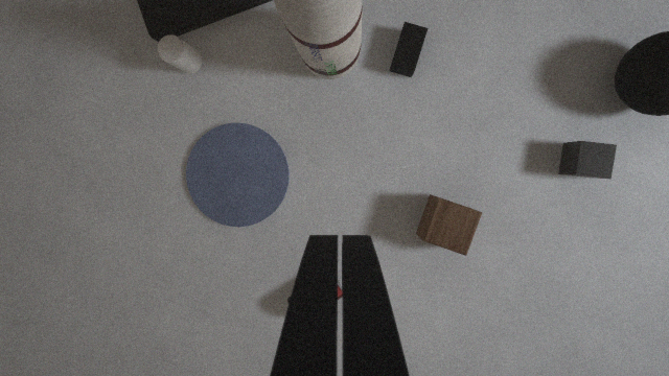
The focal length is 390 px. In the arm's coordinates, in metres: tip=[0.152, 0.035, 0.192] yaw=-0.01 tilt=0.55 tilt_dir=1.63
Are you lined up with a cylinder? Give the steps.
Cylinder: pixel (179, 53)
Spot straight below the gripper: (352, 186)
Error right in the picture ≈ -0.148 m
Error up in the picture ≈ 0.116 m
Picture right, in the arm's axes = (cos(yaw), sin(yaw)) = (cos(-0.01), sin(-0.01)) = (1.000, -0.010)
Picture up, in the arm's axes = (-sin(yaw), cos(yaw)) = (0.010, 1.000)
Move = error right * picture right + error up * picture up = -0.148 * (1.000, -0.010) + 0.116 * (0.010, 1.000) = (-0.147, 0.117) m
Target = tip + move = (0.152, 0.035) + (-0.147, 0.117) = (0.005, 0.152) m
Length of the move = sqrt((-0.147)^2 + 0.117^2) = 0.188 m
Lined up (within 0.02 m)? 0.188 >= 0.02, so no
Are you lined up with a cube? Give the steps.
Cube: pixel (587, 159)
Spot straight below the gripper: (352, 186)
Error right in the picture ≈ 0.200 m
Error up in the picture ≈ 0.027 m
Picture right, in the arm's axes = (cos(yaw), sin(yaw)) = (cos(-0.01), sin(-0.01)) = (1.000, -0.010)
Picture up, in the arm's axes = (-sin(yaw), cos(yaw)) = (0.010, 1.000)
Move = error right * picture right + error up * picture up = 0.200 * (1.000, -0.010) + 0.027 * (0.010, 1.000) = (0.200, 0.025) m
Target = tip + move = (0.152, 0.035) + (0.200, 0.025) = (0.352, 0.060) m
Length of the move = sqrt(0.200^2 + 0.025^2) = 0.202 m
Lined up (within 0.02 m)? 0.202 >= 0.02, so no
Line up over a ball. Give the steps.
Ball: pixel (645, 76)
Spot straight below the gripper: (352, 186)
Error right in the picture ≈ 0.227 m
Error up in the picture ≈ 0.090 m
Picture right, in the arm's axes = (cos(yaw), sin(yaw)) = (cos(-0.01), sin(-0.01)) = (1.000, -0.010)
Picture up, in the arm's axes = (-sin(yaw), cos(yaw)) = (0.010, 1.000)
Move = error right * picture right + error up * picture up = 0.227 * (1.000, -0.010) + 0.090 * (0.010, 1.000) = (0.228, 0.088) m
Target = tip + move = (0.152, 0.035) + (0.228, 0.088) = (0.380, 0.123) m
Length of the move = sqrt(0.228^2 + 0.088^2) = 0.244 m
Lined up already (within 0.02 m)? 0.244 >= 0.02, so no
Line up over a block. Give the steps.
Block: pixel (448, 225)
Spot straight below the gripper: (352, 186)
Error right in the picture ≈ 0.082 m
Error up in the picture ≈ -0.029 m
Picture right, in the arm's axes = (cos(yaw), sin(yaw)) = (cos(-0.01), sin(-0.01)) = (1.000, -0.010)
Picture up, in the arm's axes = (-sin(yaw), cos(yaw)) = (0.010, 1.000)
Move = error right * picture right + error up * picture up = 0.082 * (1.000, -0.010) + (-0.029) * (0.010, 1.000) = (0.082, -0.030) m
Target = tip + move = (0.152, 0.035) + (0.082, -0.030) = (0.234, 0.005) m
Length of the move = sqrt(0.082^2 + (-0.030)^2) = 0.087 m
Lined up already (within 0.02 m)? 0.087 >= 0.02, so no
